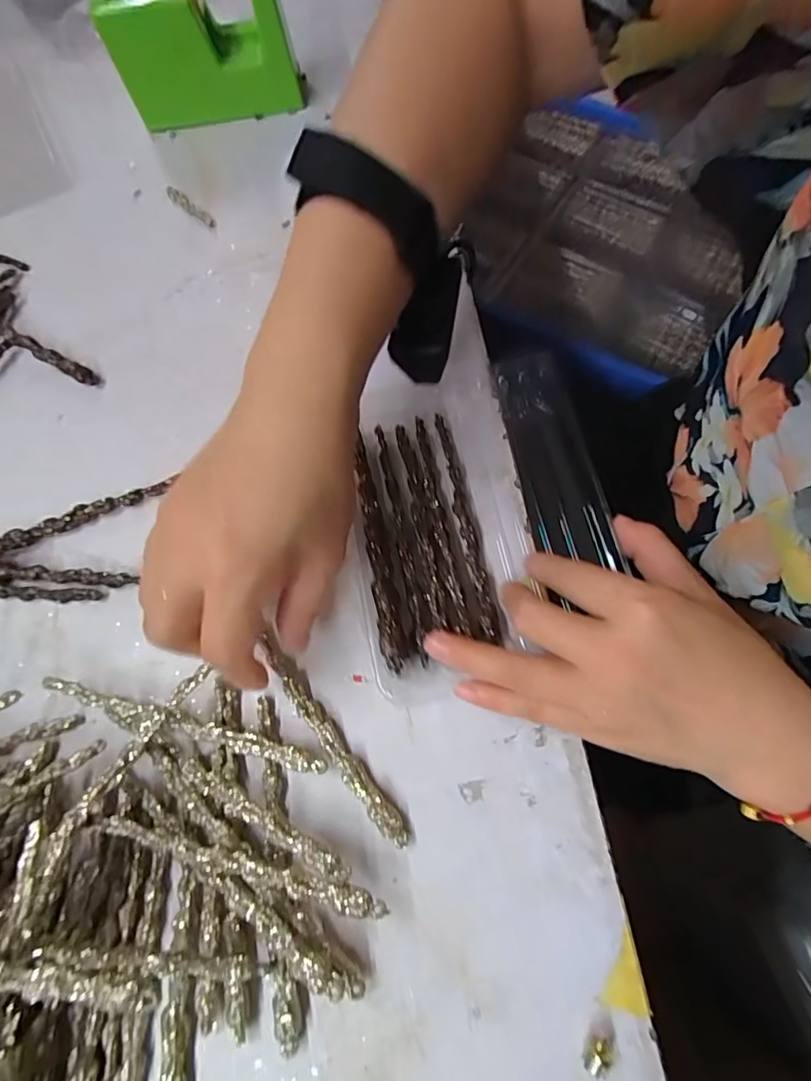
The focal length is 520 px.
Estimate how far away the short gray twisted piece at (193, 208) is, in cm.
40.3
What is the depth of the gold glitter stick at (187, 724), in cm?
27.2
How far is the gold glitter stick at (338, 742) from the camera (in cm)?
27.0
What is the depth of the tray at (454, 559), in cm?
30.0
